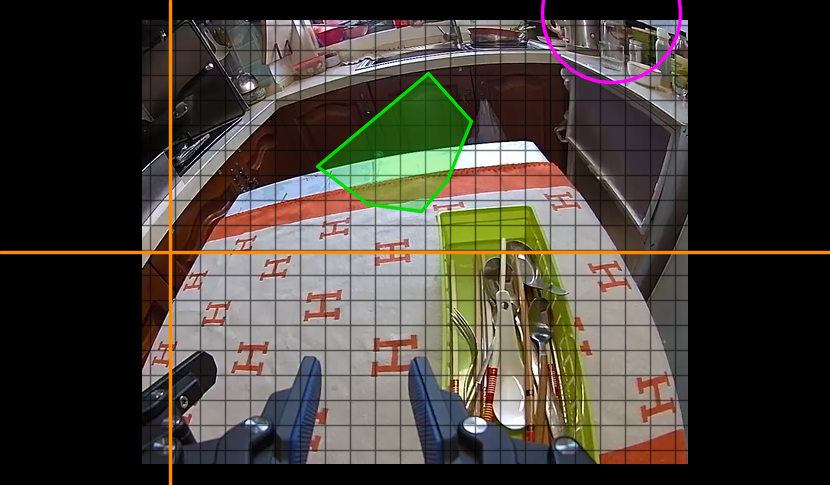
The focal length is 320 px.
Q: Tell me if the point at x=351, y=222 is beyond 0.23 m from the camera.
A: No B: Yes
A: B
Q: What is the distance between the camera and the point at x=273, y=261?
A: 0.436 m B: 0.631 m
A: A
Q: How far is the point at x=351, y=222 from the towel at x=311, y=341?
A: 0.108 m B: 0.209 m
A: B
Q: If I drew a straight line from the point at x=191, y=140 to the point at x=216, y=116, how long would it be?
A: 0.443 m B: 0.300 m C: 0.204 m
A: C
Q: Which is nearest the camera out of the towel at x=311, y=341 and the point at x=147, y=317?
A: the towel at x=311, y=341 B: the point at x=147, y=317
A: A
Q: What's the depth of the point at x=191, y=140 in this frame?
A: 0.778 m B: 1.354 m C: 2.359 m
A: A
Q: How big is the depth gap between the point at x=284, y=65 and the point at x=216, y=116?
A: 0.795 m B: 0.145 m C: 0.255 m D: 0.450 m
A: C
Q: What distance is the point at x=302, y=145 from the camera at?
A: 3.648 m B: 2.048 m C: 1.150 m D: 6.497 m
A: C
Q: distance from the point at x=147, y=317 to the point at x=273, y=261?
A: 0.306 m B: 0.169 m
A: A
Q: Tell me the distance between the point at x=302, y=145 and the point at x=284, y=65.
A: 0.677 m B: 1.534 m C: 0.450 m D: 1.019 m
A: C
